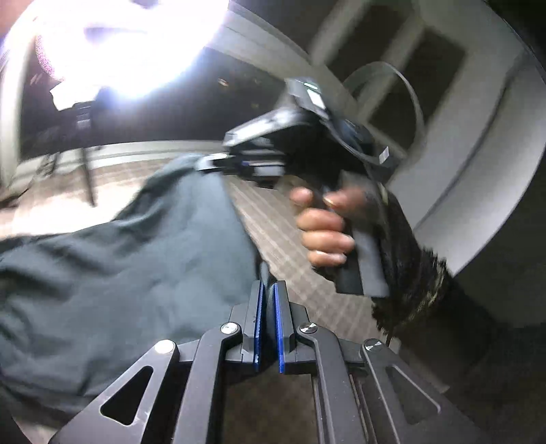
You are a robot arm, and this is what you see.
Between the spot at pixel (353, 273) and the dark grey-green garment at (119, 273), the distance is 0.206 metres.
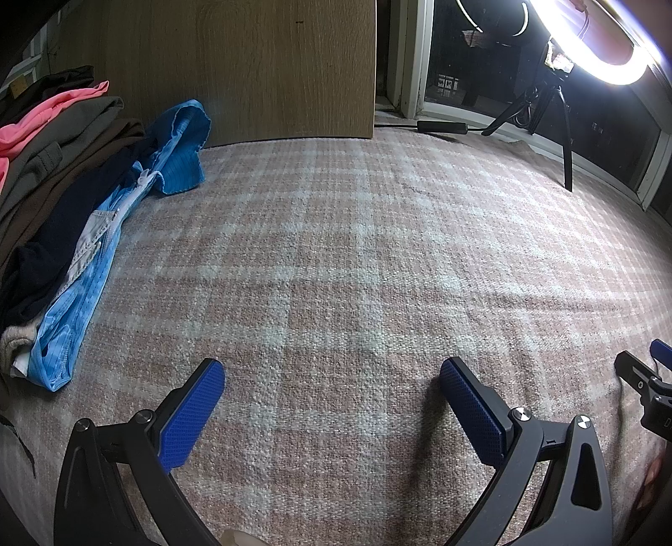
Between the spot at pixel (415, 430) and the plaid blanket at (356, 260), the distance is 0.108 metres.
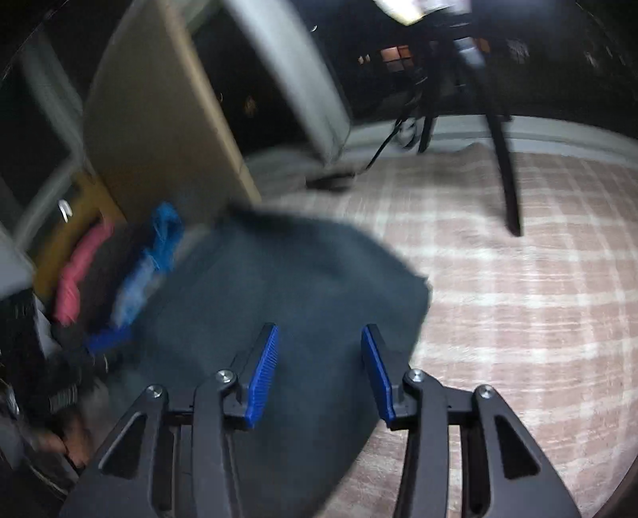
Between the black tripod leg at (507, 167) and the checked pink-and-white cloth at (518, 302), the distance is 0.109 metres.
